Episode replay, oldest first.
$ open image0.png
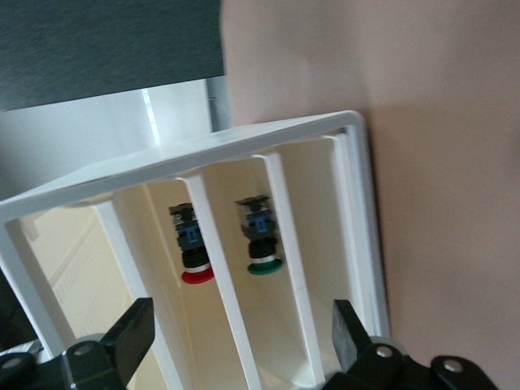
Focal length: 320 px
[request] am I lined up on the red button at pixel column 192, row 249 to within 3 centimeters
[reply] no
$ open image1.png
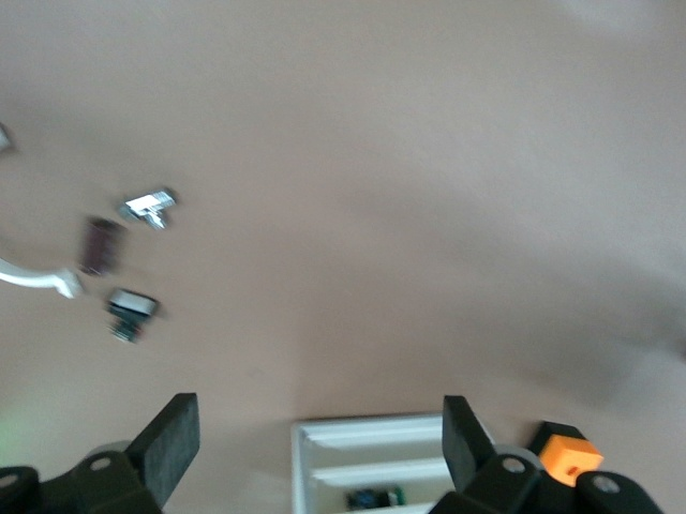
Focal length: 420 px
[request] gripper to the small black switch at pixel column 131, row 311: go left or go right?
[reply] left
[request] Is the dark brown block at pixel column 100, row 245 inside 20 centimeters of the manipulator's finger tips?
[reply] no
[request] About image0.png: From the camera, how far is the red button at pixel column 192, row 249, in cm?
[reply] 31.2
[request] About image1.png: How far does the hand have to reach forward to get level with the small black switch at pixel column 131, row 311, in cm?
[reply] 32.8
